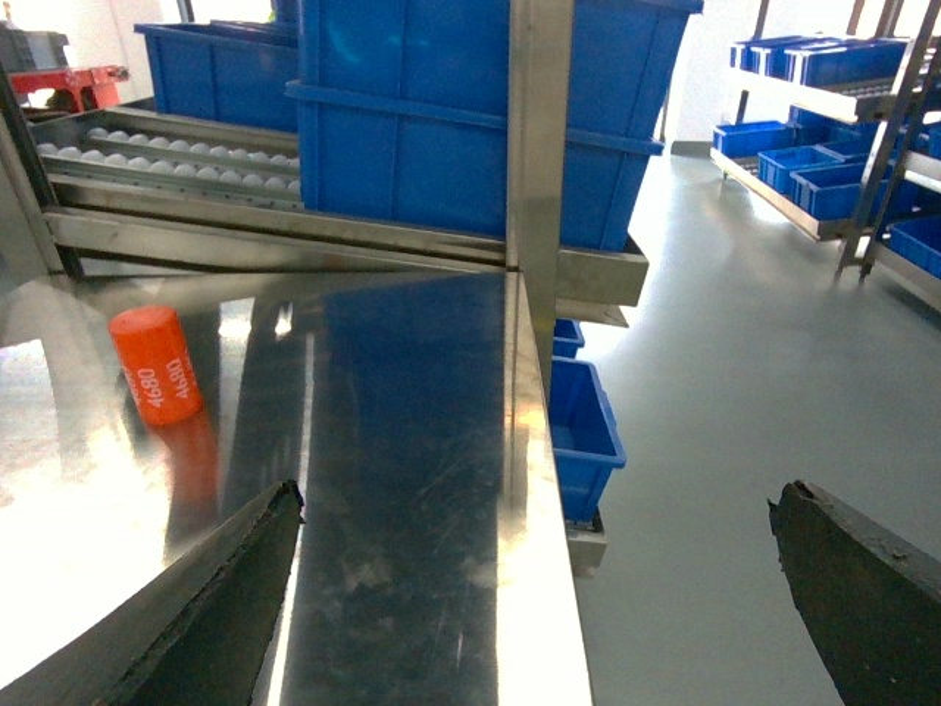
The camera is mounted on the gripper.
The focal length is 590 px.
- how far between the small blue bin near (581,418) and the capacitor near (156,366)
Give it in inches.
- 40.2 inches
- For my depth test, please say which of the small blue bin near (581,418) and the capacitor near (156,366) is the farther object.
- The small blue bin
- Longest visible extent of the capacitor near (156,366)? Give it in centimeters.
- 9.3 centimeters
